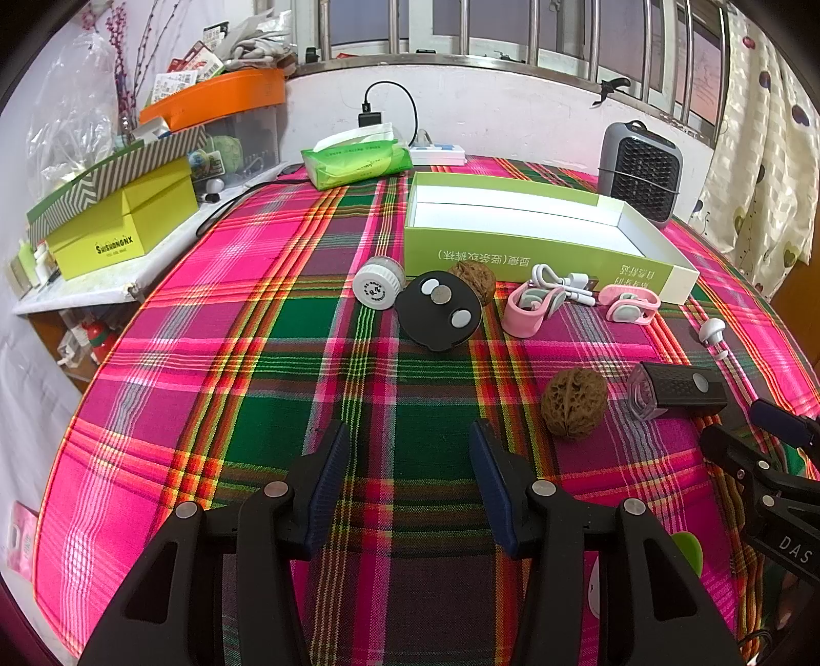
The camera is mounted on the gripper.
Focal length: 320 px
Suppose someone stood far beyond both objects, looking straight back toward the camera. Which would be farther from them, the green tissue pack or the black disc?
A. the green tissue pack
B. the black disc
B. the black disc
To tow the plaid cloth @ (254,345) further from the centre of the photo, which side of it should the rope be tied to, left or right?
A. right
B. left
B. left
To grab the plaid cloth @ (254,345), should the gripper move toward the left or right side of the image?
A. right
B. left
B. left
If this were one lens of a stereo pair, which would show the smaller disparity between left and right images: the black disc or the green tissue pack?
A. the green tissue pack
B. the black disc
A. the green tissue pack
